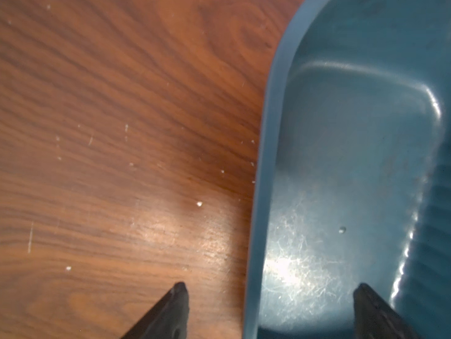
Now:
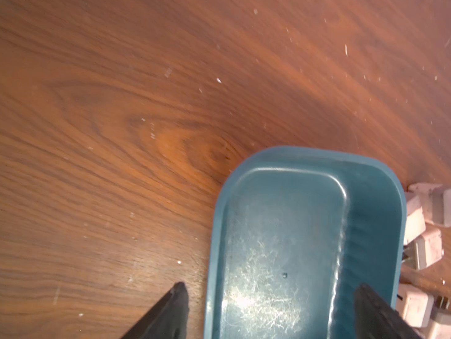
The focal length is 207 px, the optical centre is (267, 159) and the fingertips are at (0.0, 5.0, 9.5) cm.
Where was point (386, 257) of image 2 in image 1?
out of view
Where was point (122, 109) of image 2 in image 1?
out of view
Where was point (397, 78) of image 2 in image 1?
out of view
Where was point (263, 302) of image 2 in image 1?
[312, 263]
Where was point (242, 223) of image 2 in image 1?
[288, 152]
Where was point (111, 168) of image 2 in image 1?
[86, 46]
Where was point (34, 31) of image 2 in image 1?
out of view
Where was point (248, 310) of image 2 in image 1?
[292, 273]
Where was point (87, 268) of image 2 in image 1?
[68, 204]
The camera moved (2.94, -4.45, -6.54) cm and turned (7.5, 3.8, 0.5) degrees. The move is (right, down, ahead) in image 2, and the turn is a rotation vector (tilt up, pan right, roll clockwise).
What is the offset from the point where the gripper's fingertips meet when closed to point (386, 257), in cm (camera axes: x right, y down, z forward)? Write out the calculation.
Match in image 1: out of view, so can't triangulate
Estimated depth ≈ 18.8 cm
Right of the camera ≈ 10.7 cm
Down from the camera ≈ 8.4 cm
Offset = (right, down, depth) - fingertips = (10.7, 8.4, 18.8) - (0.0, 5.0, 9.5) = (10.7, 3.4, 9.3) cm
If I closed now, would that point be between the fingertips? no
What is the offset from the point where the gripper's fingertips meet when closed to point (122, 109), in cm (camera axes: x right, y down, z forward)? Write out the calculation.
Match in image 1: out of view, so can't triangulate
Estimated depth ≈ 17.0 cm
Right of the camera ≈ -11.9 cm
Down from the camera ≈ -3.8 cm
Offset = (right, down, depth) - fingertips = (-11.9, -3.8, 17.0) - (0.0, 5.0, 9.5) = (-11.9, -8.8, 7.5) cm
If I closed now, would that point be between the fingertips? no
